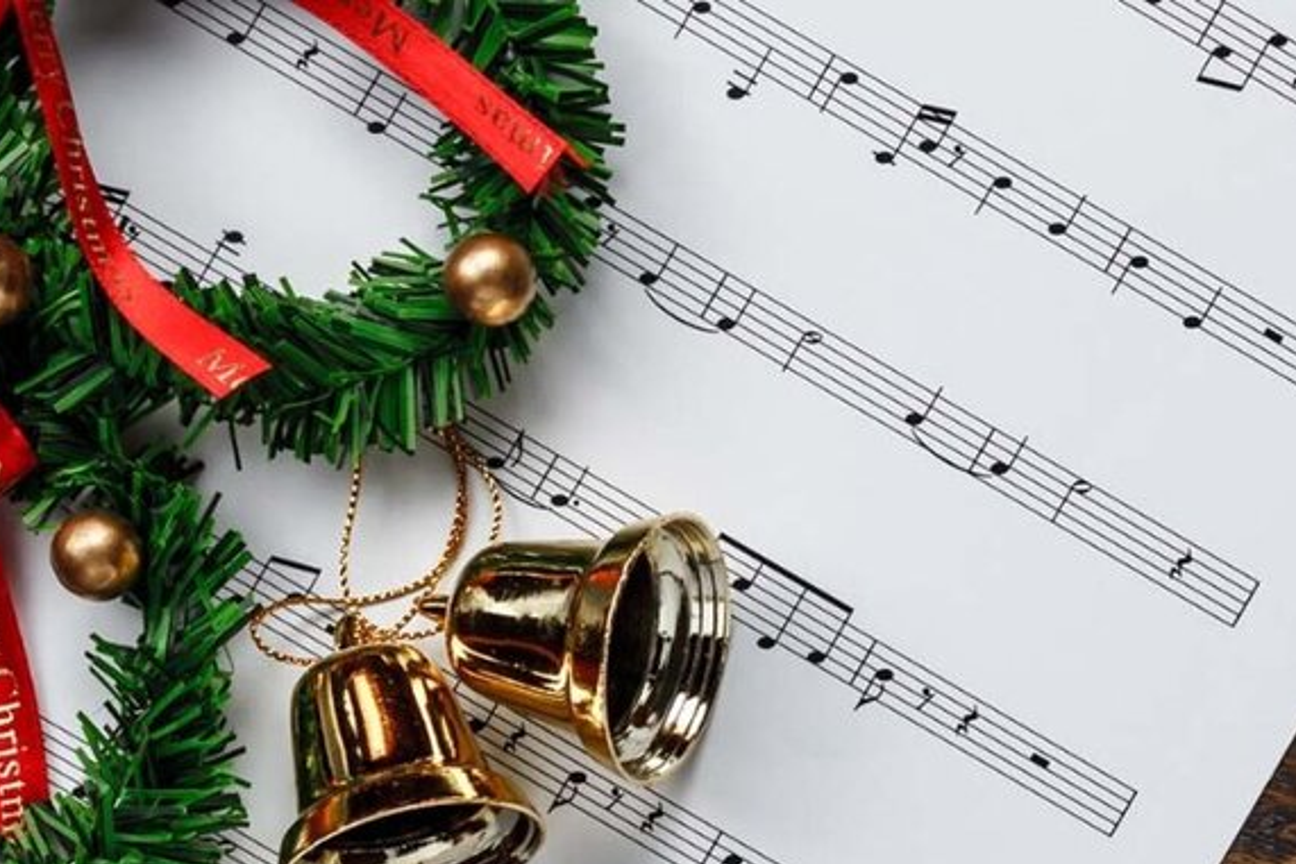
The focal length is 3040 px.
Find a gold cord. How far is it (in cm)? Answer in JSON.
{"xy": [405, 590], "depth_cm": 41.1}
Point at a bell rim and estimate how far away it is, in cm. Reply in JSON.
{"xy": [600, 642], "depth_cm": 38.5}
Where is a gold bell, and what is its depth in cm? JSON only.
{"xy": [602, 638], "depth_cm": 38.5}
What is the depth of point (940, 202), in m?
0.41
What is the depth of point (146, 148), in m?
0.41
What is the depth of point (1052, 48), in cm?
41.2
